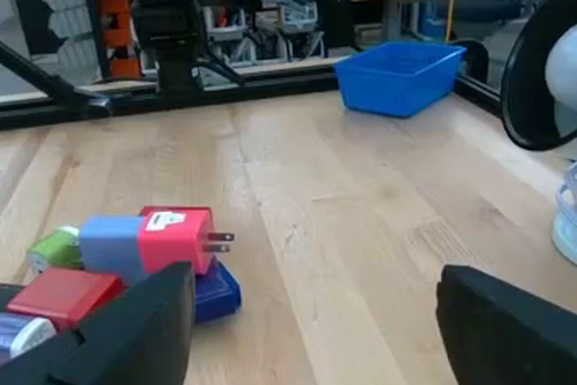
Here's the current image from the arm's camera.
Query: What horizontal direction, left or right, takes the white label located at <165, 219> to the red cube located at <60, 296> in this picture?
Result: Left.
Query: The white label located at <165, 219> stays where it is. Does the red cube located at <60, 296> need to move up or down in the image to get there?
Result: Up.
